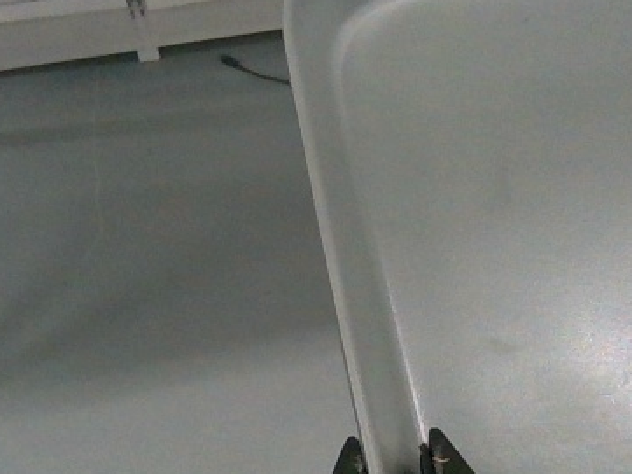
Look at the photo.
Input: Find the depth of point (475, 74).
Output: From the lens, point (475, 74) is about 142 millimetres away.
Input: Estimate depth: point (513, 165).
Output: In this image, the depth of point (513, 165) is roughly 129 millimetres.
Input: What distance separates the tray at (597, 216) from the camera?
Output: From the lens, the tray at (597, 216) is about 122 millimetres away.
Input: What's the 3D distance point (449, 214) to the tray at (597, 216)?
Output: The straight-line distance between point (449, 214) and the tray at (597, 216) is 26 millimetres.
